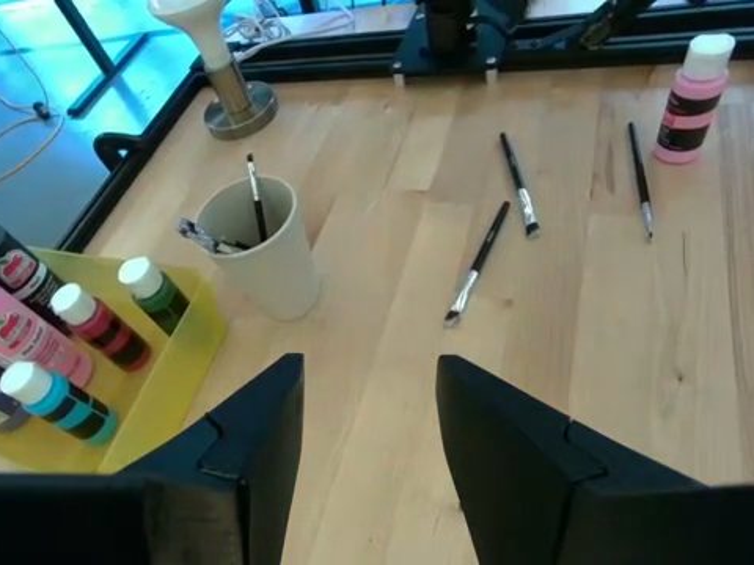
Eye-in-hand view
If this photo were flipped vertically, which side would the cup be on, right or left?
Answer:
Left.
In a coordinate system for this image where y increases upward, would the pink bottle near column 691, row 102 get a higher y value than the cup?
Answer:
Yes.
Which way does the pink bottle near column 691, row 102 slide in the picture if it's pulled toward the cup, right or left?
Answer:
Left.
